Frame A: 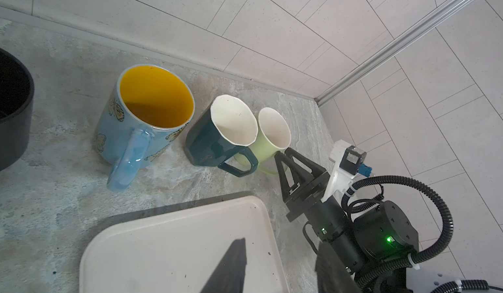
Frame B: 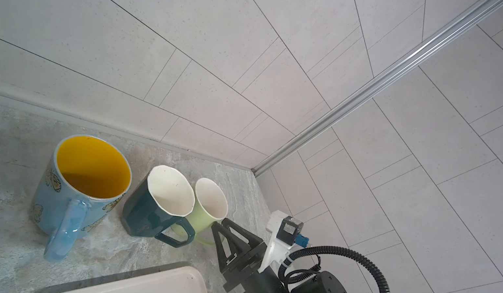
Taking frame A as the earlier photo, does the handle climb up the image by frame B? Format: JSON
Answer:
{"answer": "no"}
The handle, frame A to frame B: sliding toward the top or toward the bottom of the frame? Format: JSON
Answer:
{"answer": "toward the bottom"}
